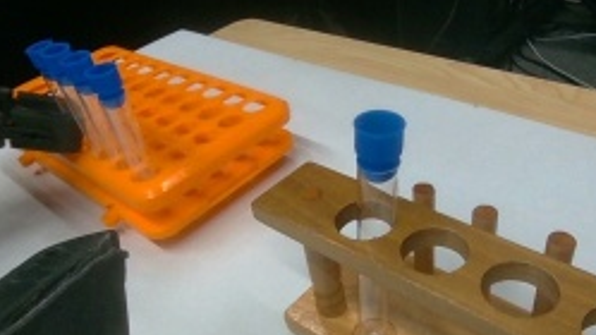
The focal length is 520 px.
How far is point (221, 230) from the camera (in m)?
0.33
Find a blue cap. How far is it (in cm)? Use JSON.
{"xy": [379, 125], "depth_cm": 16.4}
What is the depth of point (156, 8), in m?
1.30
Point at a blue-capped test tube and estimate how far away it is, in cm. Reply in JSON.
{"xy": [101, 72], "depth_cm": 26.4}
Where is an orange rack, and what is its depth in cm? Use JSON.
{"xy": [219, 137], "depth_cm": 32.8}
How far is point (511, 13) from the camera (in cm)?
173.7
